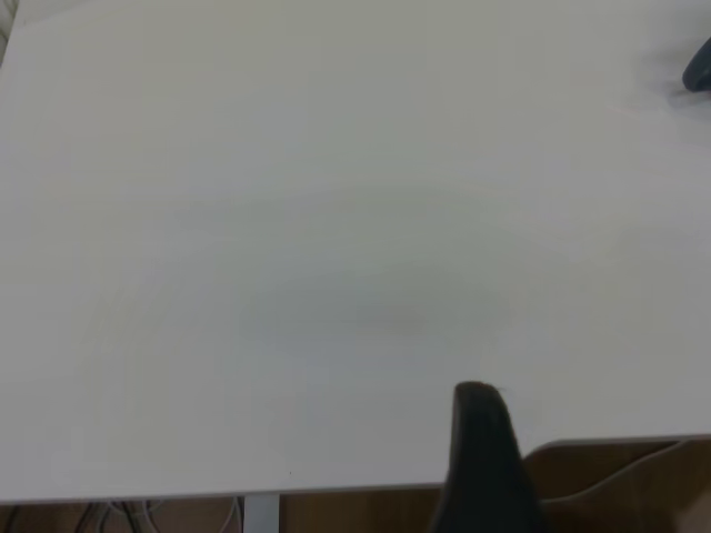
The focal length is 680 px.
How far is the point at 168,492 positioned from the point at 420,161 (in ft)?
1.037

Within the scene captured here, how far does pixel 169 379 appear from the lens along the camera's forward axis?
0.490 m

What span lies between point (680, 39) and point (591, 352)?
1.030 feet

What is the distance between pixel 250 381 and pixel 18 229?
0.233 m

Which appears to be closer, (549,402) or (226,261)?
(549,402)

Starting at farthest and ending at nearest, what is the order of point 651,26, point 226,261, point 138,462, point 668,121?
point 651,26 → point 668,121 → point 226,261 → point 138,462

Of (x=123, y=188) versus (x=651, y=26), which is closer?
(x=123, y=188)

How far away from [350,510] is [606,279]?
30.86 inches

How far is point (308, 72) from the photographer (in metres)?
0.607

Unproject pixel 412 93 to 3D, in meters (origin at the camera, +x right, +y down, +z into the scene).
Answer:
(0.043, -0.158, 0.593)

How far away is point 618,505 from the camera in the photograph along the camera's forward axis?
113.4cm

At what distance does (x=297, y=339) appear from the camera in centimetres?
50.0

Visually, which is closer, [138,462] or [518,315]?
[138,462]

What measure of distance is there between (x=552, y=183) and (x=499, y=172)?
4.3 cm

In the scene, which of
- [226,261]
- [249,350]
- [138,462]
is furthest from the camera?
[226,261]

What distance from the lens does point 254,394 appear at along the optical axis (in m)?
0.483

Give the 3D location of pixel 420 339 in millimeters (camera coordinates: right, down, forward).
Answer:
(42, 47, 496)

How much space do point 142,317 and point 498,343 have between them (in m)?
0.264

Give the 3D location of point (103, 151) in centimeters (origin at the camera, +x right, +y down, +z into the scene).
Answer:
(-21.8, -10.4, 57.7)

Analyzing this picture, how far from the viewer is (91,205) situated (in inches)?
21.85

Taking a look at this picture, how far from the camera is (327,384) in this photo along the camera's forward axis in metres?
0.484

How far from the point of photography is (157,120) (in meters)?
0.589

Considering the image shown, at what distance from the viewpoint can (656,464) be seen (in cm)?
115.8
